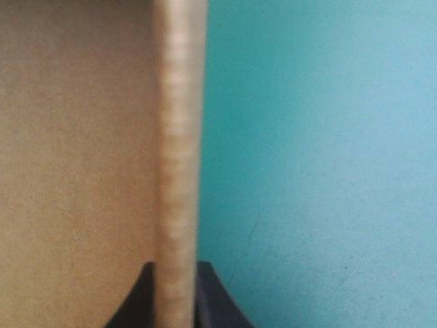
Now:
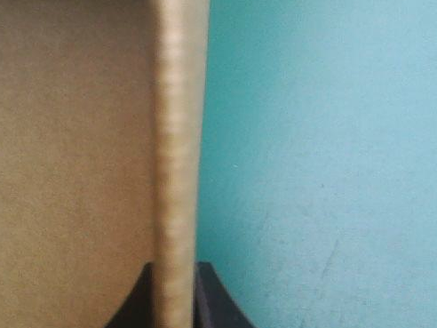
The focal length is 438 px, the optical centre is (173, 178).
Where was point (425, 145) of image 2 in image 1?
[327, 141]
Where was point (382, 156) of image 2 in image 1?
[296, 152]
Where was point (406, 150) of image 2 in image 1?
[313, 146]
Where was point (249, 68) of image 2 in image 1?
[204, 94]
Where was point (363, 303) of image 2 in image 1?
[278, 256]
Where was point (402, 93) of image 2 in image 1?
[313, 105]
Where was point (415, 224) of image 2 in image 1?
[317, 198]
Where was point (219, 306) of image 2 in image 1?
on the gripper
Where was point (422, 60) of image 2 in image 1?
[327, 80]
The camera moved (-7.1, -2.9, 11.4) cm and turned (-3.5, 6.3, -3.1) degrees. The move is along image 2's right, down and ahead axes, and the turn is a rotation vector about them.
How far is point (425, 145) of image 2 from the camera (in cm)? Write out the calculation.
Match in image 1: (327, 141)
Lens distortion: small
Corrected for the turn = (327, 141) rotated by (3.5, -6.3, 3.1) degrees = (278, 122)
Shift in x = 278 - 425 = -147 px
Pixels from centre = 278 - 173 = 105 px
Depth = (focal length * move right - pixels from centre * move ahead) / shift = (438 * (-7.1) - 105 * 11.4) / (-147) = (-3109.8 - 1197) / (-147) = -4306.8 / (-147) = 29.3 cm
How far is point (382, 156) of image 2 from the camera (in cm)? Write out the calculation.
Match in image 1: (296, 152)
Lens distortion: small
Corrected for the turn = (296, 152) rotated by (3.5, -6.3, 3.1) degrees = (248, 131)
Shift in x = 248 - 382 = -134 px
Pixels from centre = 248 - 173 = 75 px
Depth = (focal length * move right - pixels from centre * move ahead) / shift = (438 * (-7.1) - 75 * 11.4) / (-134) = (-3109.8 - 855) / (-134) = -3964.8 / (-134) = 29.6 cm
